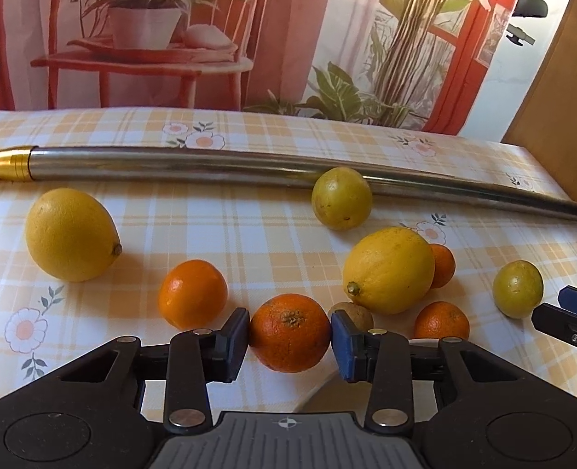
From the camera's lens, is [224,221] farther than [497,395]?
Yes

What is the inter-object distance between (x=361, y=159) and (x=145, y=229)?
23.2 cm

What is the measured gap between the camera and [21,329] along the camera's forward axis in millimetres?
158

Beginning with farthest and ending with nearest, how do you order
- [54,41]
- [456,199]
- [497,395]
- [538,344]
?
[54,41] > [456,199] > [538,344] > [497,395]

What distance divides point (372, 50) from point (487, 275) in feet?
1.68

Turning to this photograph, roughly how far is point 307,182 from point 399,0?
499 mm

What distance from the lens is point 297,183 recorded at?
28.1cm

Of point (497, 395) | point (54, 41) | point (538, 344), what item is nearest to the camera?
point (497, 395)

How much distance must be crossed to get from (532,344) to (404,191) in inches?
7.17

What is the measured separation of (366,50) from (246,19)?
9.33 inches

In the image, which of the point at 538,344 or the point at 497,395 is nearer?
the point at 497,395

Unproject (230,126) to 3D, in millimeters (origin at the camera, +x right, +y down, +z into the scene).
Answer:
(-62, -115, 354)

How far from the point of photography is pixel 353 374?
0.328 ft

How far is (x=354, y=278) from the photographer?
0.651ft

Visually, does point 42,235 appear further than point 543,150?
No

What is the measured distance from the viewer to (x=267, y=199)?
0.28 metres

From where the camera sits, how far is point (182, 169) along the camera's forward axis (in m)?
0.26

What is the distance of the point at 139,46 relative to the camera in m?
0.54

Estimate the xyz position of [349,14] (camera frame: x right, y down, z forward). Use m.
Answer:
(0.113, -0.407, 0.540)

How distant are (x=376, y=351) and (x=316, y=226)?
0.17 meters

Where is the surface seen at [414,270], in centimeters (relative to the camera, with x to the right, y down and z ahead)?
(7.4, 2.1, 19.4)

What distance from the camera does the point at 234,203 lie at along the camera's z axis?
26.8cm

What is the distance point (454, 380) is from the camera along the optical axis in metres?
0.07
